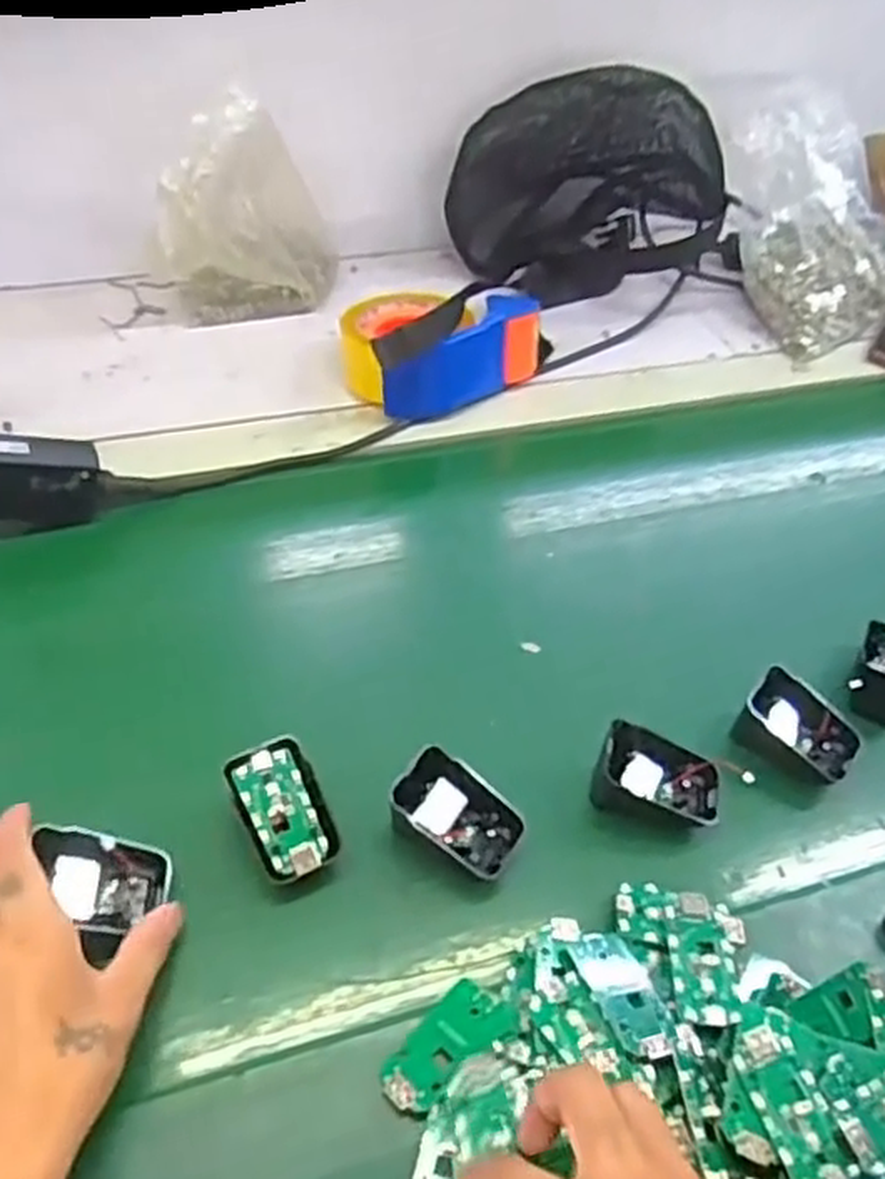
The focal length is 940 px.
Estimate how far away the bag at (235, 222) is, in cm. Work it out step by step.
Edges: (239, 91), (239, 321)
Physical size ≈ 18.9 cm
Size in pixels = 321 − 91 = 230 px
Depth = focal length × physical size / size in pixels = 940 × 18.9 / 230 = 77.2 cm
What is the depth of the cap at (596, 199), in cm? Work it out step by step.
Edges: (444, 197), (730, 197)
Physical size ≈ 26.1 cm
Size in pixels = 730 − 444 = 286 px
Depth = focal length × physical size / size in pixels = 940 × 26.1 / 286 = 85.8 cm
